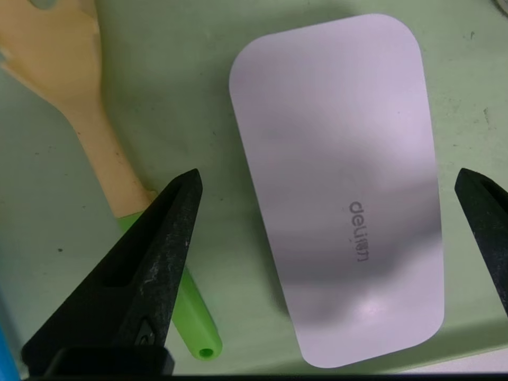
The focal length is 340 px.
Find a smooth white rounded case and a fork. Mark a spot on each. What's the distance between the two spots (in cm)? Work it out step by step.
Smooth white rounded case: at (338, 186), depth ~ 11.3 cm
Fork: at (95, 148), depth ~ 11.6 cm
Gap across the image ~ 8.4 cm
Depth gap = 11.6 - 11.3 = 0.3 cm
Distance = sqrt(gap across the image**2 + depth gap**2) = sqrt(8.4**2 + 0.3**2) = 8.4 cm
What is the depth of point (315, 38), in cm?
10.3
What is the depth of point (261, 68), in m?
0.103
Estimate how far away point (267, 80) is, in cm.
10.4
